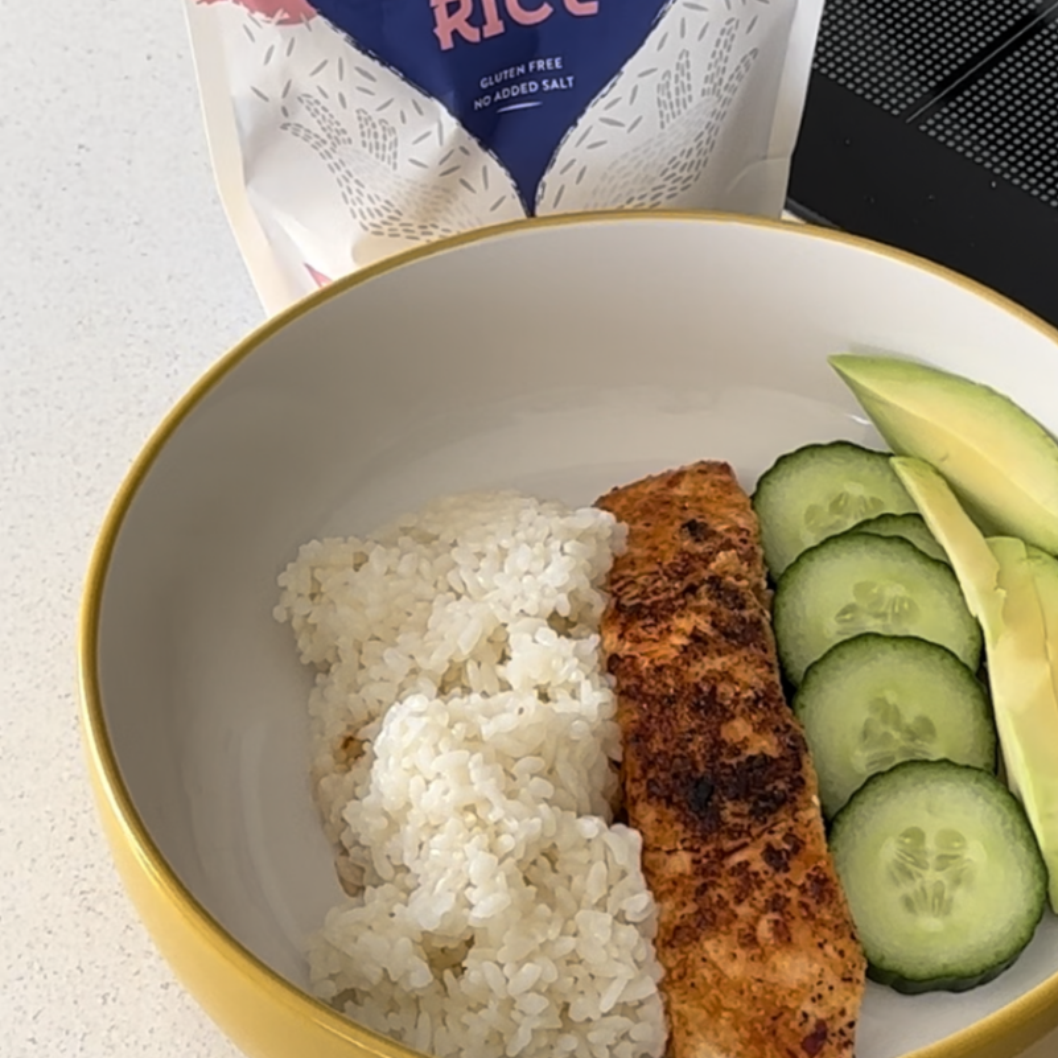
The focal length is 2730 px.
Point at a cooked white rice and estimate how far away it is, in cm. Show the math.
Position in the image: (474, 786)
Edge pixels: (431, 505), (514, 1056)
Size in the image = √((514 - 431)² + (1056 - 505)²) = 557 px
Actual size ≈ 10.6 cm
Depth = focal length · actual size / size in the image = 2730 · 10.6 / 557 = 52.0 cm
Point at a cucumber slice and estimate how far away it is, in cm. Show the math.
Position in the image: (939, 876)
Edge pixels: (910, 762), (966, 989)
Size in the image = √((966 - 910)² + (989 - 762)²) = 234 px
Actual size ≈ 4.4 cm
Depth = focal length · actual size / size in the image = 2730 · 4.4 / 234 = 51.3 cm
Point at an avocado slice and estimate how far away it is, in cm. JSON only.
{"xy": [1017, 687], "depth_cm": 53.2}
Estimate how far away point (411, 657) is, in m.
0.547
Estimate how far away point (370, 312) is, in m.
0.582
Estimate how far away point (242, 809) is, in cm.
53.5
